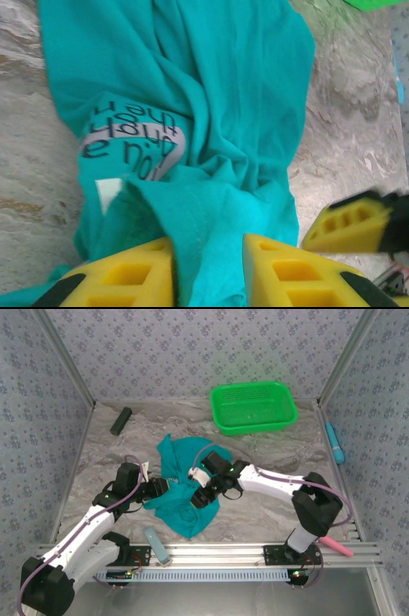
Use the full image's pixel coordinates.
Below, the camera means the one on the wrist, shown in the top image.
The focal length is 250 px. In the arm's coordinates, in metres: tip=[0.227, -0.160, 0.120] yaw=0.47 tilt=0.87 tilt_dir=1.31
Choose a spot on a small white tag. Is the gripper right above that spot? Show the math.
Small white tag: at (108, 192)
Going straight down, the gripper lands at: (116, 222)
Gap right in the picture ≈ -0.023 m
Gap up in the picture ≈ 0.021 m
Picture right, in the arm's axes = (cos(yaw), sin(yaw)) = (cos(0.47), sin(0.47)) = (0.892, 0.453)
Picture up, in the arm's axes = (-sin(yaw), cos(yaw)) = (-0.453, 0.892)
Move = gap right * picture right + gap up * picture up = -0.023 * (0.892, 0.453) + 0.021 * (-0.453, 0.892) = (-0.030, 0.008) m
Goal = tip + move = (0.227, -0.160) + (-0.030, 0.008) = (0.197, -0.152) m
Distance to move = sqrt((-0.030)^2 + 0.008^2) = 0.031 m
Lined up (within 0.02 m)? 0.031 >= 0.02, so no
